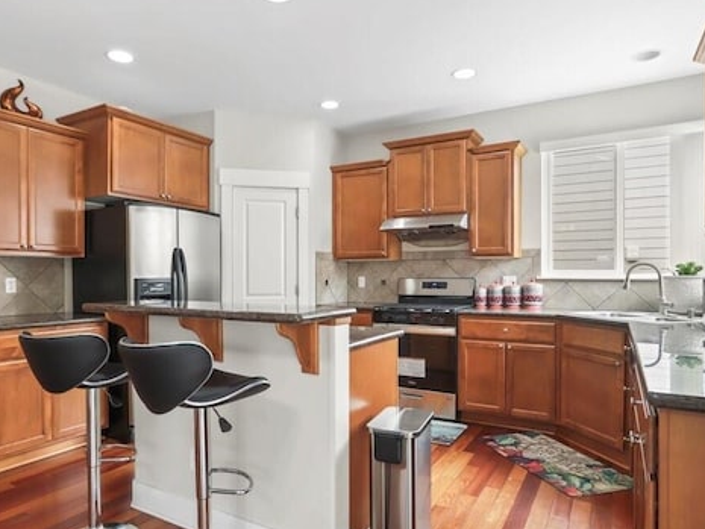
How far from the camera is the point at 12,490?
8.51ft

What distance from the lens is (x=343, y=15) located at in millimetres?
2811

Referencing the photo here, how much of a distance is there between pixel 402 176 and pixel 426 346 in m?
1.59

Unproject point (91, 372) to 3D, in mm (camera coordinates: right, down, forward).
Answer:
(-1057, 435, 1863)

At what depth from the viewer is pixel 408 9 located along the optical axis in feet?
9.06

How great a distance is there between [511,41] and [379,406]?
2.48m

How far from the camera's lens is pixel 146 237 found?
136 inches

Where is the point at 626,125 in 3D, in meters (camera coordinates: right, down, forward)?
(2.22, -1.13, 3.99)

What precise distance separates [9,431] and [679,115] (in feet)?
17.1

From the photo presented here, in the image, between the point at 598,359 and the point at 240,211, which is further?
the point at 240,211

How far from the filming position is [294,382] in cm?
195

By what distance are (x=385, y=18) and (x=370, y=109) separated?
5.17 feet

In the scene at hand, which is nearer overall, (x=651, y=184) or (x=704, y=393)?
(x=704, y=393)

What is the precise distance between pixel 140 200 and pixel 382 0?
235 centimetres

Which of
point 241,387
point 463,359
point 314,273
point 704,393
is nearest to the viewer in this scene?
point 704,393

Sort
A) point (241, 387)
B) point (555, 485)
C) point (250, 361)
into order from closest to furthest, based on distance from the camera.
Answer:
point (241, 387) < point (250, 361) < point (555, 485)

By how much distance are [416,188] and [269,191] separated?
1.39m

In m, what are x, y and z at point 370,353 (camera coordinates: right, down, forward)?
(0.08, 0.42, 2.22)

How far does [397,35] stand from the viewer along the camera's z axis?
10.0 feet

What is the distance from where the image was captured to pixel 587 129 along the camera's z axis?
13.5 ft

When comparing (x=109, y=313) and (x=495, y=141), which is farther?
(x=495, y=141)

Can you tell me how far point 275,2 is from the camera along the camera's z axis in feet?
8.72

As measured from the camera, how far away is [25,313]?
347 cm
